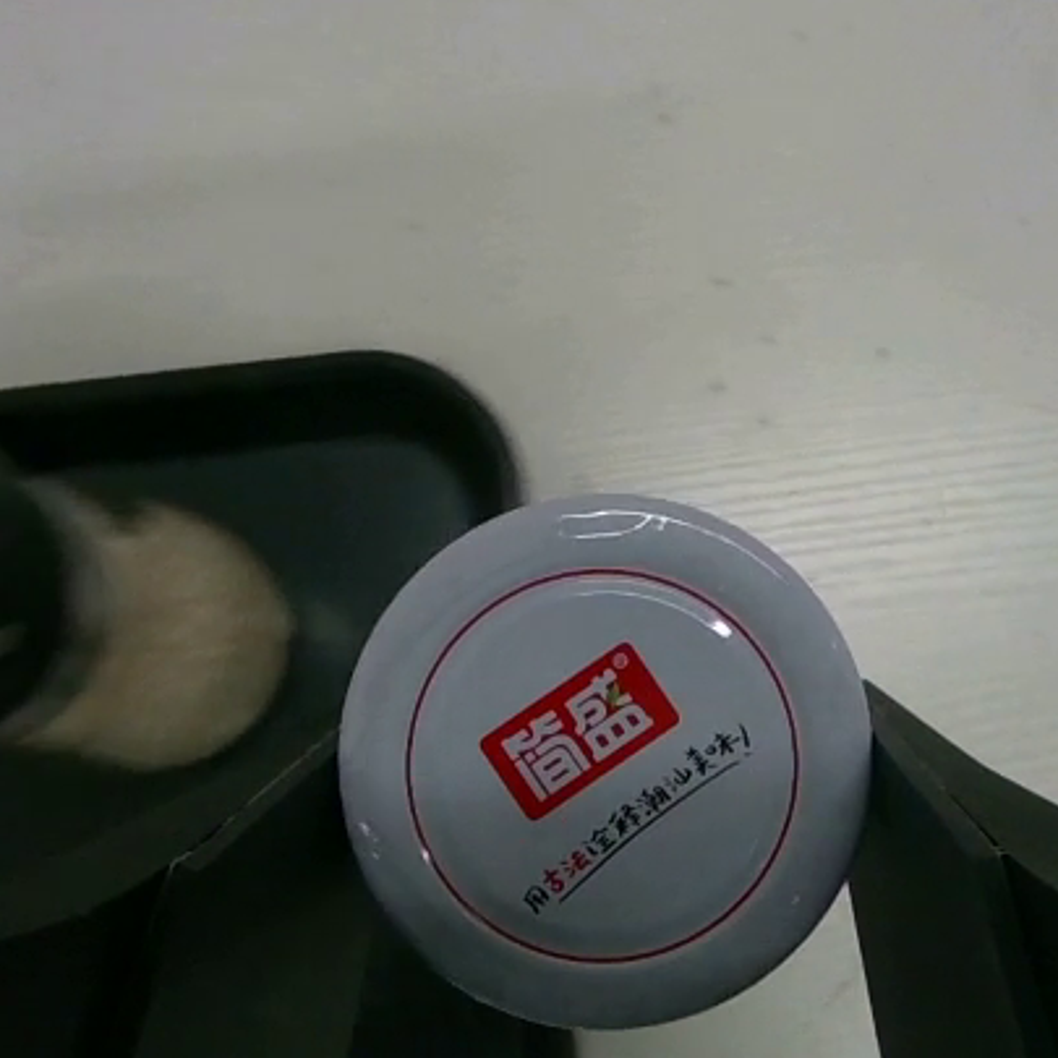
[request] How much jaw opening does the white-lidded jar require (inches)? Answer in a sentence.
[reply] The physical width of the white-lidded jar comes out to 2.4 inches.
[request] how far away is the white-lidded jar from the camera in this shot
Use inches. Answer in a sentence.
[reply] The image puts the white-lidded jar at a depth of 4.6 inches.
